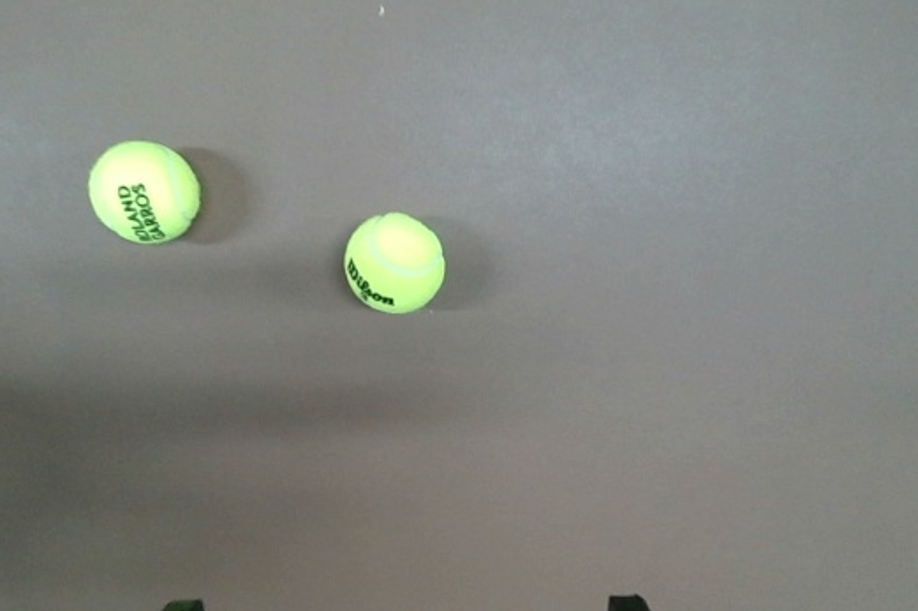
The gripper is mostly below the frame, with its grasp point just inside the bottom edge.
1. gap between jaw tips and the tennis ball @ (141, 184)? A rough figure will do.
37 cm
